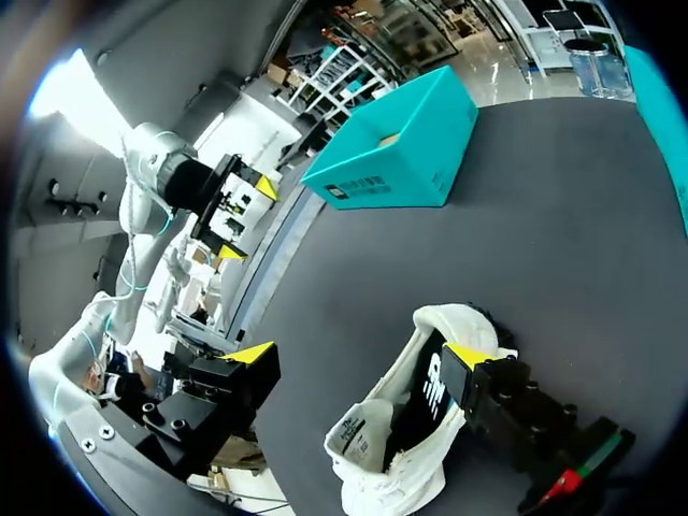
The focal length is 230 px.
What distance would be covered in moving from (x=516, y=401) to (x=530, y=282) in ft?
0.67

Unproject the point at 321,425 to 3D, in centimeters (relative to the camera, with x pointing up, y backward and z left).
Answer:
(-26.8, -30.5, 6.5)

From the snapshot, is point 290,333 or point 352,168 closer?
point 352,168

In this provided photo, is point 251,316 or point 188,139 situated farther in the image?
point 188,139

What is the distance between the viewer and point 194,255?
335.3 centimetres

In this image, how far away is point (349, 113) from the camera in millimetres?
3298

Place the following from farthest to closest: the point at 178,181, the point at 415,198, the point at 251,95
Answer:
the point at 251,95 → the point at 415,198 → the point at 178,181

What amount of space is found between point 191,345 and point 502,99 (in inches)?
150.85

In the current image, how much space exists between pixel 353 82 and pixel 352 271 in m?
3.64

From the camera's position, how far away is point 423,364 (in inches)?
6.84

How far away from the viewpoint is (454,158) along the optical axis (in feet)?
1.13

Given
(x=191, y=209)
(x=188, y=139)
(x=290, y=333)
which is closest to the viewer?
(x=191, y=209)

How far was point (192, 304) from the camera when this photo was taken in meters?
3.57

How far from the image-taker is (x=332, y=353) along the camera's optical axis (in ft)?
1.23

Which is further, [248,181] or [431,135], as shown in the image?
[431,135]

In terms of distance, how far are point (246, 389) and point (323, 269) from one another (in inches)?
18.38

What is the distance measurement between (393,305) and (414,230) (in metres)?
0.13

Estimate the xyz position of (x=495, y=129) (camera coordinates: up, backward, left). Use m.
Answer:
(0.267, -0.329, -0.265)

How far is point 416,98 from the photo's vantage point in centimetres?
43.8

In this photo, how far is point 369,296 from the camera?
0.38 meters

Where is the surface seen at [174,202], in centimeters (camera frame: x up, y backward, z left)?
(8.1, -21.2, 24.3)

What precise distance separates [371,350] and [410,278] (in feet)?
0.40

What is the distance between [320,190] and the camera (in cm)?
55.2
